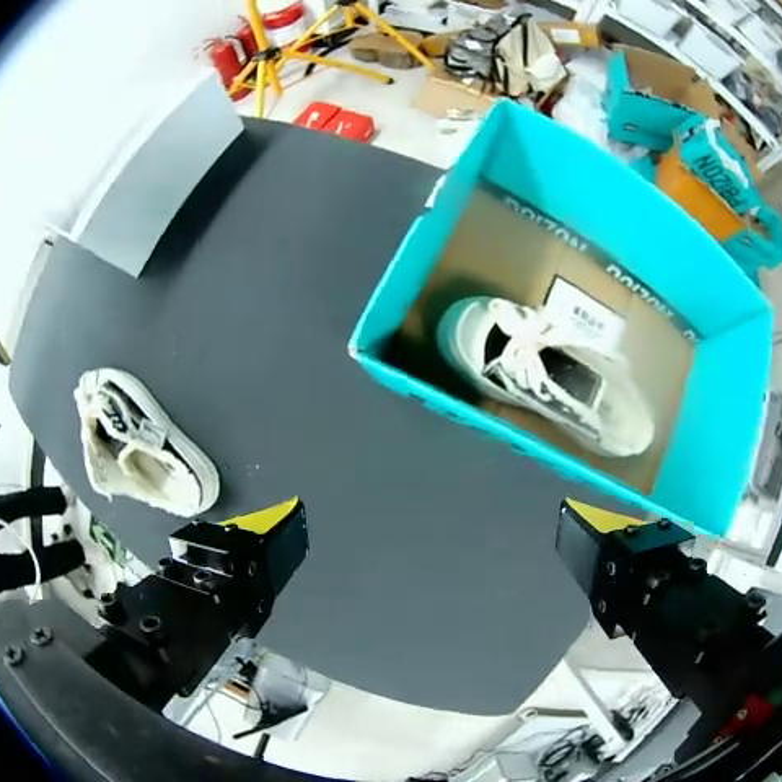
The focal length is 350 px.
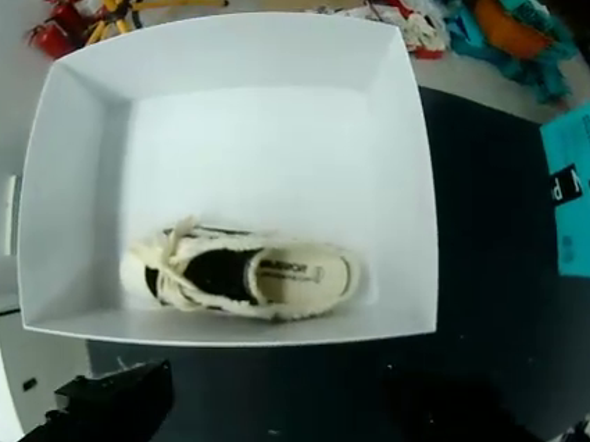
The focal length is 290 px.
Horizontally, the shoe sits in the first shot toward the right.
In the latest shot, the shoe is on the left.
